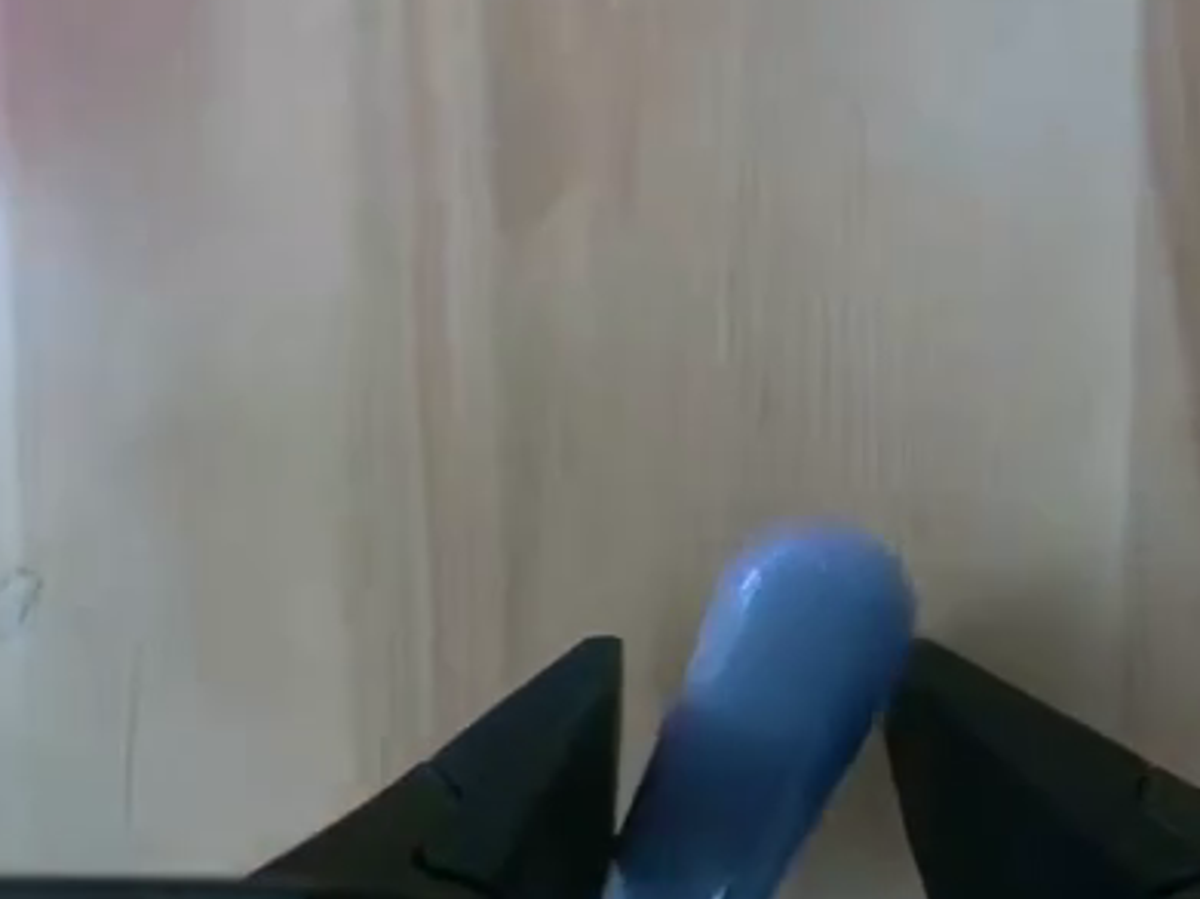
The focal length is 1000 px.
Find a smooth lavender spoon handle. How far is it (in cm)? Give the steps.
Pixel: (808, 624)
Opposite edges: (650, 764), (813, 828)
Apparent size = √((813 − 650)² + (828 − 764)²) = 175 px
Physical size ≈ 1.5 cm
Distance = focal length × physical size / apparent size = 1000 × 1.5 / 175 = 8.6 cm
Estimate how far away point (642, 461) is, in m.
0.106
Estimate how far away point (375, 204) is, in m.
0.110
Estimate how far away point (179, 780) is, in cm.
11.8
